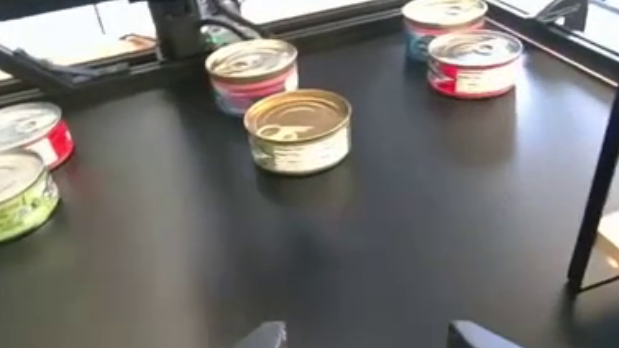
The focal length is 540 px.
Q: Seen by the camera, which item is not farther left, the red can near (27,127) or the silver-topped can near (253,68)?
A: the silver-topped can
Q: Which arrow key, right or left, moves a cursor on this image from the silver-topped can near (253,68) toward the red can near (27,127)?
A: left
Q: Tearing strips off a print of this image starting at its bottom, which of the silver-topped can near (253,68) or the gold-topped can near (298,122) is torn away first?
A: the gold-topped can
